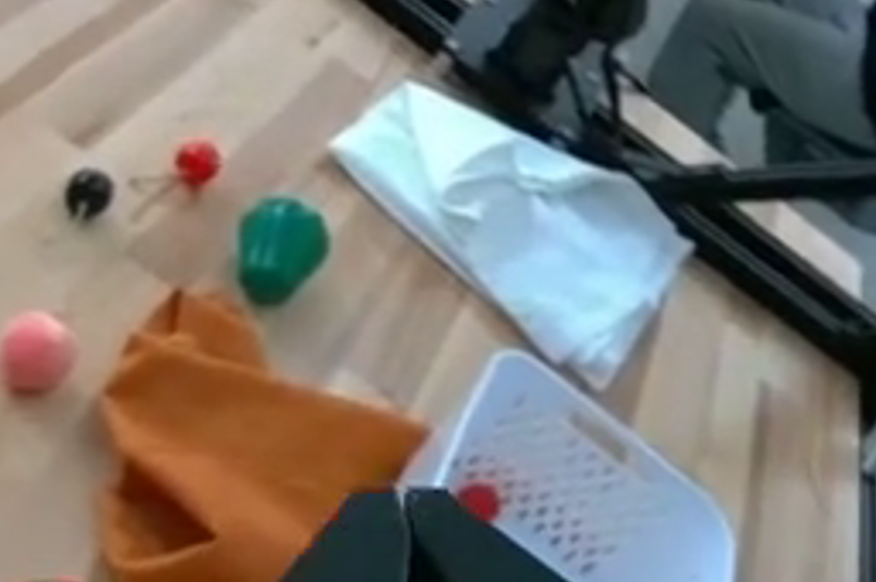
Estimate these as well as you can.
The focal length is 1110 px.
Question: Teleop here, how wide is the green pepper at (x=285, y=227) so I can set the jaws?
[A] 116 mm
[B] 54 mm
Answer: [B] 54 mm

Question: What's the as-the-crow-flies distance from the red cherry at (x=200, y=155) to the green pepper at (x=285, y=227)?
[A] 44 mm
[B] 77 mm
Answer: [B] 77 mm

